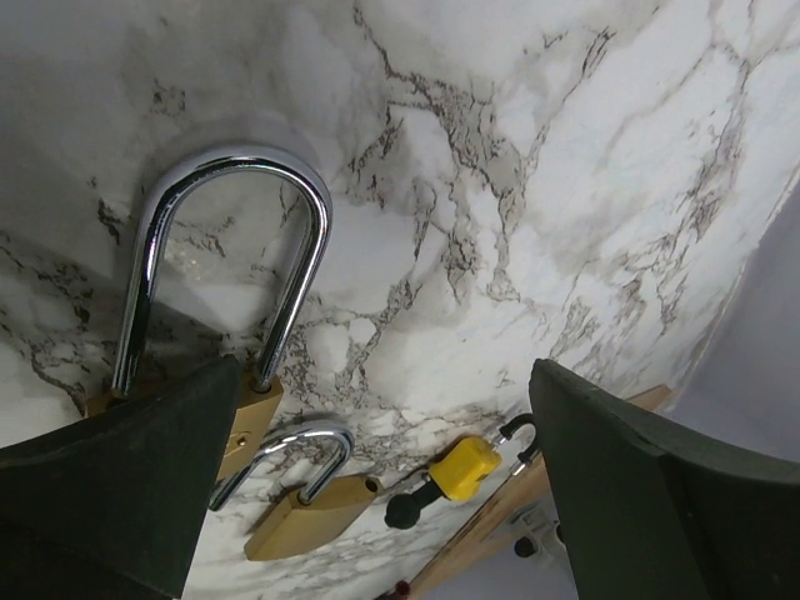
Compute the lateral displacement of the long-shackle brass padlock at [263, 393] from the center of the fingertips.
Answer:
left 40 millimeters
